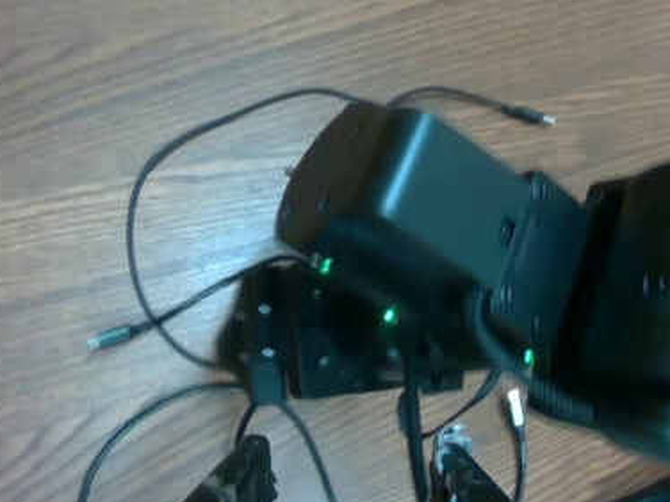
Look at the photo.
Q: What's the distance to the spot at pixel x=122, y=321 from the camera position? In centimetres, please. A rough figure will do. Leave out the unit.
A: 43
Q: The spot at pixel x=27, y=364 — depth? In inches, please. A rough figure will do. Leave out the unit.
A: 16
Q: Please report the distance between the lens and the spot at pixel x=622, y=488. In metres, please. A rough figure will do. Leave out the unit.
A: 0.48
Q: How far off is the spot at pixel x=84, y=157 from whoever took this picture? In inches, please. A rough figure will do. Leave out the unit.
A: 18
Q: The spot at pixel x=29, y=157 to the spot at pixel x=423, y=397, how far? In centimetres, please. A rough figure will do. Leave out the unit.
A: 35
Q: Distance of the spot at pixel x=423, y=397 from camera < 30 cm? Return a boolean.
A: False
